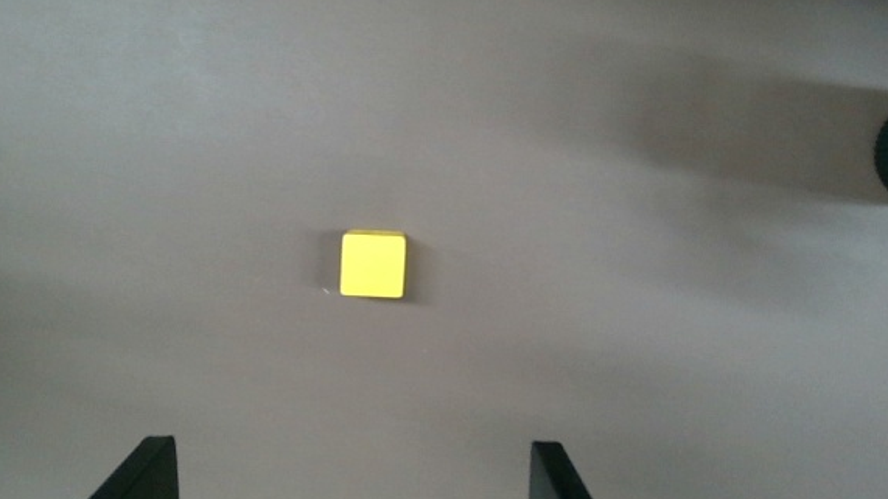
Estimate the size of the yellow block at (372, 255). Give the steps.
Real size ≈ 5.0 cm
Endpoints: (371, 295), (374, 230)
Apparent size = √((374 − 371)² + (295 − 230)²) = 65 px
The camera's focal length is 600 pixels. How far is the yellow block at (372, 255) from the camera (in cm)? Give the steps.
Depth = focal length × real size ÷ apparent size = 600 × 5.0 ÷ 65 = 46.2 cm
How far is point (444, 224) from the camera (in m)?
0.522
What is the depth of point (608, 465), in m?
0.535
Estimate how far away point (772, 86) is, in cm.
50.4
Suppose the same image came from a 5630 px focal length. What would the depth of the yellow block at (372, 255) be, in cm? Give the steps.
Depth = focal length × real size ÷ apparent size = 5630 × 5.0 ÷ 65 = 433.1 cm
